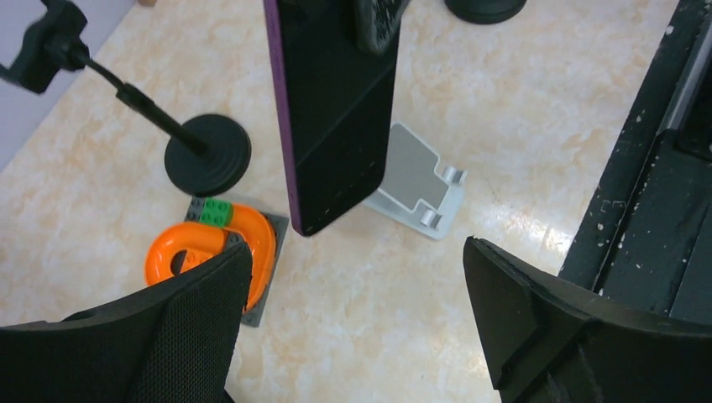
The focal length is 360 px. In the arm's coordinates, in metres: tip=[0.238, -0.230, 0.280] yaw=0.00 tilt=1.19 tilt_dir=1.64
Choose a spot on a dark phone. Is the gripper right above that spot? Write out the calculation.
Dark phone: pixel (334, 80)
Going straight down, the gripper lands at: (398, 294)
Offset right in the image ≈ -0.009 m
Offset up in the image ≈ 0.068 m
Image right, in the arm's axes = (cos(yaw), sin(yaw)) = (cos(0.00), sin(0.00)) = (1.000, 0.000)
Image up, in the arm's axes = (-sin(yaw), cos(yaw)) = (0.000, 1.000)
Move = offset right × image right + offset up × image up = -0.009 × (1.000, 0.000) + 0.068 × (0.000, 1.000) = (-0.009, 0.068) m
Target = tip + move = (0.238, -0.230) + (-0.009, 0.068) = (0.229, -0.162) m
Length of the move = √((-0.009)² + 0.068²) = 0.069 m
Lined up (within 0.02 m)? 0.069 ≥ 0.02, so no
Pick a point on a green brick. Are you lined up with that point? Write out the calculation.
Green brick: pixel (216, 216)
Going straight down, the gripper lands at: (398, 294)
Offset right in the image ≈ -0.203 m
Offset up in the image ≈ 0.084 m
Image right, in the arm's axes = (cos(yaw), sin(yaw)) = (cos(0.00), sin(0.00)) = (1.000, 0.000)
Image up, in the arm's axes = (-sin(yaw), cos(yaw)) = (0.000, 1.000)
Move = offset right × image right + offset up × image up = -0.203 × (1.000, 0.000) + 0.084 × (0.000, 1.000) = (-0.203, 0.084) m
Target = tip + move = (0.238, -0.230) + (-0.203, 0.084) = (0.035, -0.146) m
Length of the move = √((-0.203)² + 0.084²) = 0.220 m
Lined up (within 0.02 m)? 0.220 ≥ 0.02, so no
